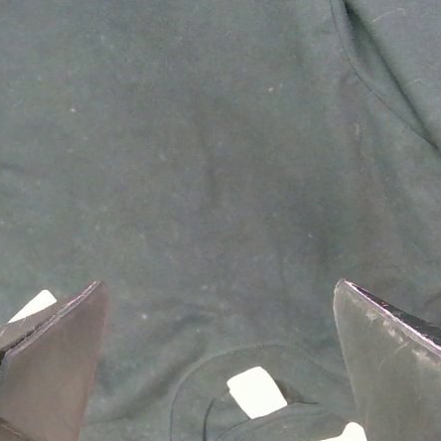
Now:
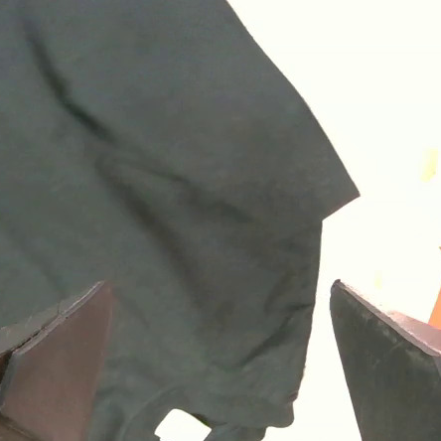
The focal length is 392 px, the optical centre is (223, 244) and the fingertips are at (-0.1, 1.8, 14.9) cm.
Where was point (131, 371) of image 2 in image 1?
[239, 310]
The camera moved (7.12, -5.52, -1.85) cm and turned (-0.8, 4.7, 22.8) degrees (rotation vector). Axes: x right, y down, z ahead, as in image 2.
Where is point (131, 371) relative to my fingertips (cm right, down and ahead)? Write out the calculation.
In image 1: (239, 310)
Lens distortion: small
Without the rotation = (239, 310) rotated by (0.8, -4.7, -22.8) degrees = (231, 299)
Disparity in x = 231 - 131 = 100 px
Pixels from centre = 231 - 223 = 8 px
Depth = (focal length × move right - pixels from centre × move ahead) / disparity = (392 × 7.12 - 8 × (-1.85)) / 100 = (2791.04 - (-14.8)) / 100 = 2805.84 / 100 = 28.1 cm
Right of the camera = (x - centre x) × depth / focal length = (131 - 223) × 28.1 / 392 = -6.6 cm
Down from the camera = (y - centre y) × depth / focal length = (371 - 244) × 28.1 / 392 = 9.1 cm
Offset = (right, down, depth) - fingertips = (-6.6, 9.1, 28.1) - (-0.1, 1.8, 14.9) = (-6.5, 7.3, 13.2) cm
Would the fingertips close on that exact spot? no
